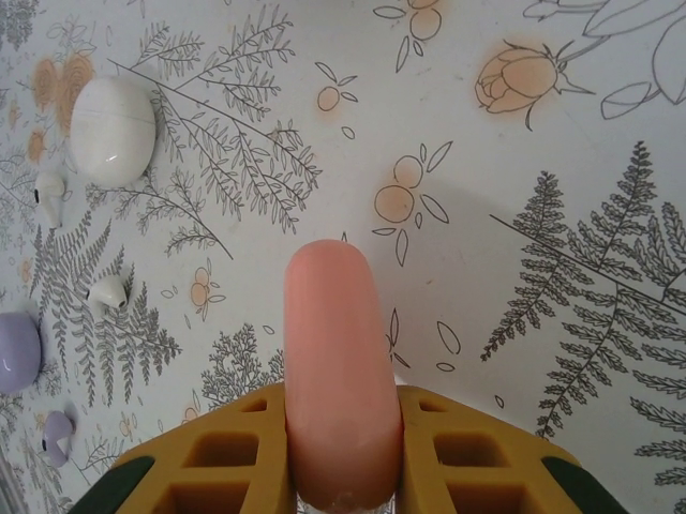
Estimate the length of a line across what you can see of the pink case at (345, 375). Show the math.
True span ~ 2.1 cm
Edge pixels: (284, 379), (394, 373)
Span in pixels = sqrt((394 - 284)**2 + (379 - 373)**2) = 110 px
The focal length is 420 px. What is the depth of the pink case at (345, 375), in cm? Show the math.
Distance = focal length * true span / span in pixels = 420 * 2.1 / 110 = 8.0 cm
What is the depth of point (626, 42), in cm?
9.2
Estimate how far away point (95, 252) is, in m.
0.223
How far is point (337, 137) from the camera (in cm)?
13.6
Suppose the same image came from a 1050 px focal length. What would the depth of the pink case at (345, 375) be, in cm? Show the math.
Distance = focal length * true span / span in pixels = 1050 * 2.1 / 110 = 20.0 cm
